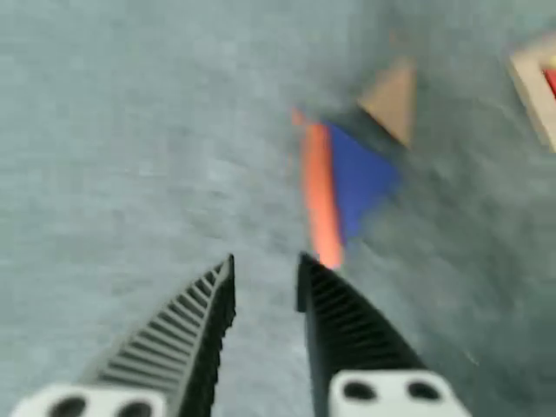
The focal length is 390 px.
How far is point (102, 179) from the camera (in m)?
0.235
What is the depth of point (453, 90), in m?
0.187
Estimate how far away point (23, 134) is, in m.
0.249
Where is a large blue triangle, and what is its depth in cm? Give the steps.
Pixel: (366, 177)
Opposite edges: (334, 184), (399, 177)
Size in the image = √((399 − 334)² + (184 − 177)²) = 65 px
Actual size ≈ 3.0 cm
Distance from the camera = focal length × actual size ÷ size in the image = 390 × 3.0 ÷ 65 = 18.0 cm
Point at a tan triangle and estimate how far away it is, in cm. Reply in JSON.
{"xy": [388, 100], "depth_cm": 19.2}
